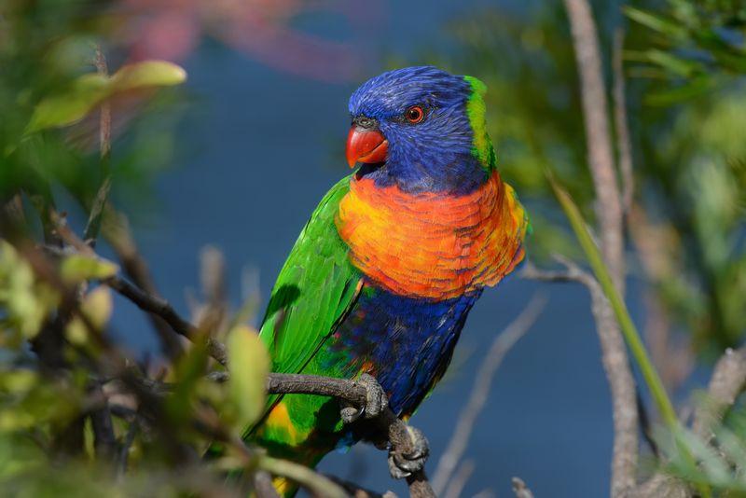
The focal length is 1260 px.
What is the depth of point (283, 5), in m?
0.532
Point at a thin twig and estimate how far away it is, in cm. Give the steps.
Position in the image: (103, 160)
Endpoints: (94, 244), (100, 48)
Size in the image = √((100 - 94)² + (244 - 48)²) = 196 px
Actual size ≈ 7.3 cm
Depth = focal length × actual size / size in the image = 1260 × 7.3 / 196 = 46.9 cm
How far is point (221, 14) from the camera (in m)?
0.487
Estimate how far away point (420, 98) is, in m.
0.867
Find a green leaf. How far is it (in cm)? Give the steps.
Position in the image: (616, 306)
Endpoints: (549, 173), (676, 427)
Size in the image = √((676 - 549)² + (427 - 173)²) = 284 px
Actual size ≈ 13.2 cm
Depth = focal length × actual size / size in the image = 1260 × 13.2 / 284 = 58.6 cm
